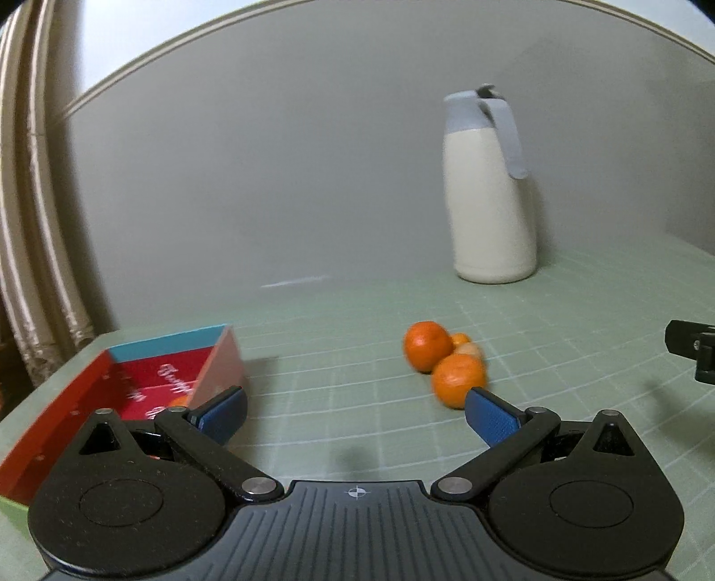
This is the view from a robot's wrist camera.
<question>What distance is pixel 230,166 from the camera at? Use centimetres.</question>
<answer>52.8</answer>
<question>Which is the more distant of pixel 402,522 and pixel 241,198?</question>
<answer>pixel 241,198</answer>
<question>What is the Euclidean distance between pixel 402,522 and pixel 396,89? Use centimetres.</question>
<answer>58.7</answer>
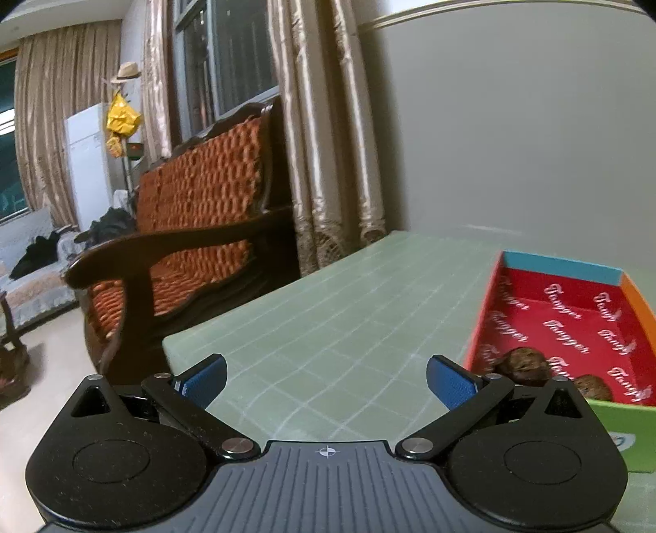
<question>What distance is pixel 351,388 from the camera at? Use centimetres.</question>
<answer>24.1</answer>
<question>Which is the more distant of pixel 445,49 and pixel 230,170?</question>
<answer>pixel 230,170</answer>
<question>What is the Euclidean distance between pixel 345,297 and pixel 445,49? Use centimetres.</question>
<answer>60.9</answer>
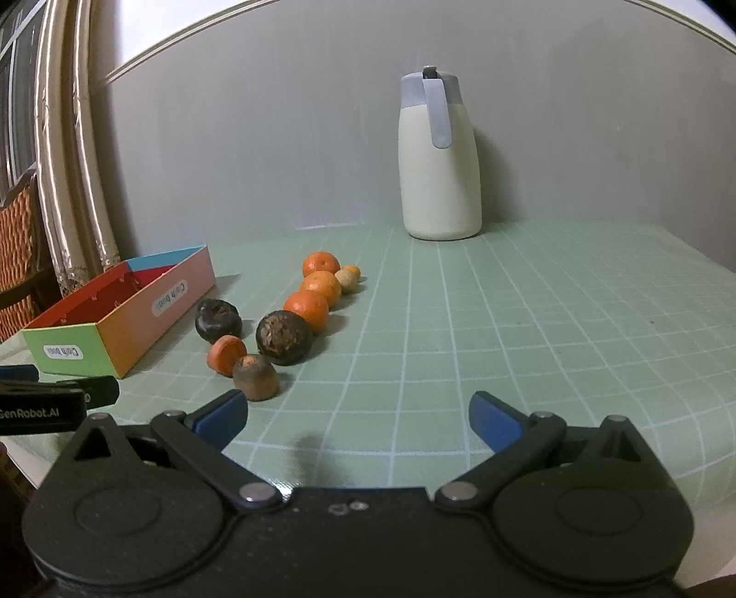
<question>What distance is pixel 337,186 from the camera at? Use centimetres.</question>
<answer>65.2</answer>
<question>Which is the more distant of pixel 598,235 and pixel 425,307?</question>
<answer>pixel 598,235</answer>
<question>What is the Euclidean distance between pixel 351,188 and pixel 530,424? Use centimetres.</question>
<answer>63.1</answer>
